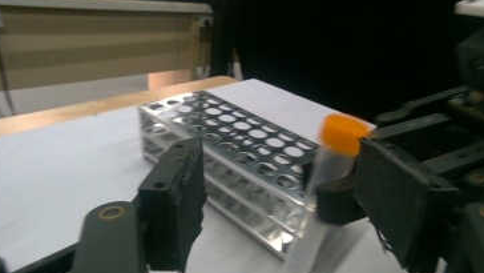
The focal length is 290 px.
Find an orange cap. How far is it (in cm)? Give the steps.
Location: (343, 129)
Edges: (324, 124), (358, 141)
Span in pixels = √((358 − 324)² + (141 − 124)²) = 38 px
Physical span ≈ 1.6 cm
Distance = focal length × physical span / span in pixels = 290 × 1.6 / 38 = 12.2 cm
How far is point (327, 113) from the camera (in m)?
0.591
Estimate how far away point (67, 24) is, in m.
1.320
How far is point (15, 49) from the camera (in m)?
1.239
